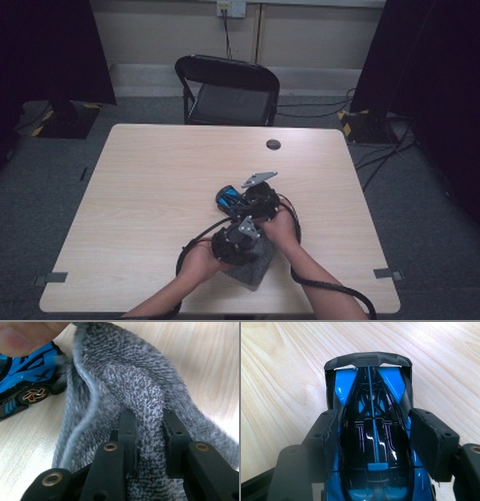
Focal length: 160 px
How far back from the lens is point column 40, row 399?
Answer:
approx. 133 mm
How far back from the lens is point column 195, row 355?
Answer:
approx. 154 mm
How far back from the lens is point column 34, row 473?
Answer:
approx. 119 mm
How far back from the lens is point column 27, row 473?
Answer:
approx. 119 mm
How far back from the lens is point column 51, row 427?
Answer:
approx. 129 mm
